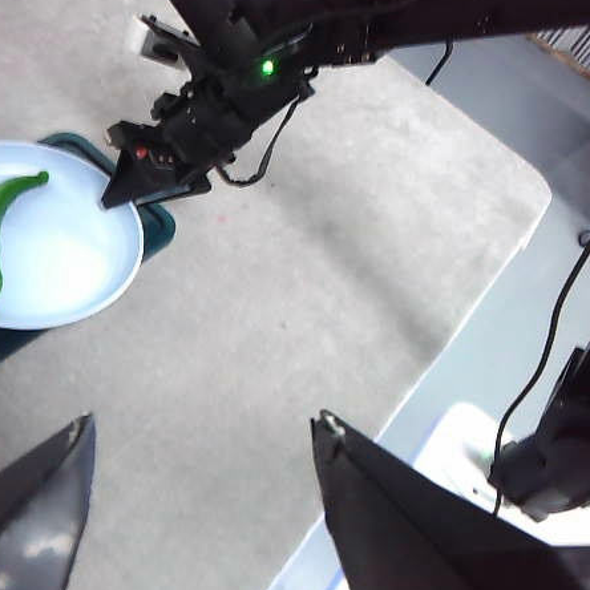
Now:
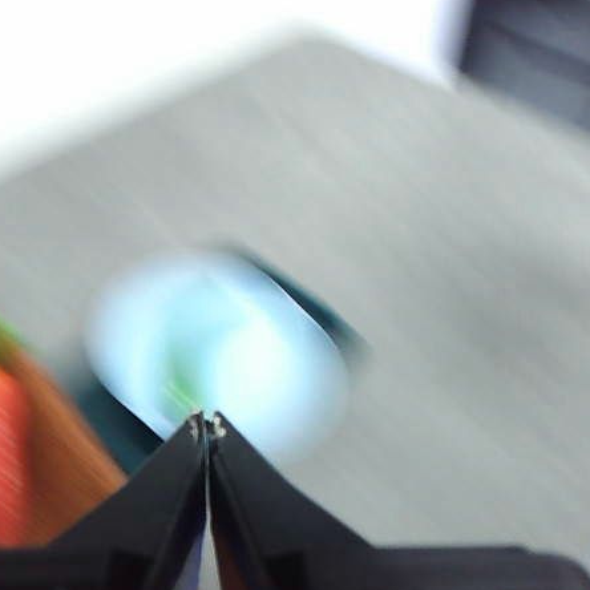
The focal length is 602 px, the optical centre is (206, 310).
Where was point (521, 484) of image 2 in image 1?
[317, 386]
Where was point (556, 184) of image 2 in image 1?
[382, 112]
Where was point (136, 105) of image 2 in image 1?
out of view
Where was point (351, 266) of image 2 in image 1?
hidden
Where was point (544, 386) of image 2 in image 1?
[347, 299]
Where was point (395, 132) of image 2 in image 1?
hidden
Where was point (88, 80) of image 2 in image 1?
out of view
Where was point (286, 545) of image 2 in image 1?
on the gripper
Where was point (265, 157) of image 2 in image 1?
[106, 33]
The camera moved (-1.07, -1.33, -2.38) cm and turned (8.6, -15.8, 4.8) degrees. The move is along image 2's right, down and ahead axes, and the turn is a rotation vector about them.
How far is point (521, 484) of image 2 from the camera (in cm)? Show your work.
Match in image 1: (317, 386)
Lens distortion: small
Without the rotation = (317, 386) rotated by (-8.6, 15.8, -4.8) degrees = (521, 475)
Shift in y = 475 − 484 = -9 px, too small to triangulate
Depth ≈ 49.6 cm
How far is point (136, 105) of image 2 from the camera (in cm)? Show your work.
Match in image 1: out of view, so can't triangulate
Depth ≈ 84.0 cm
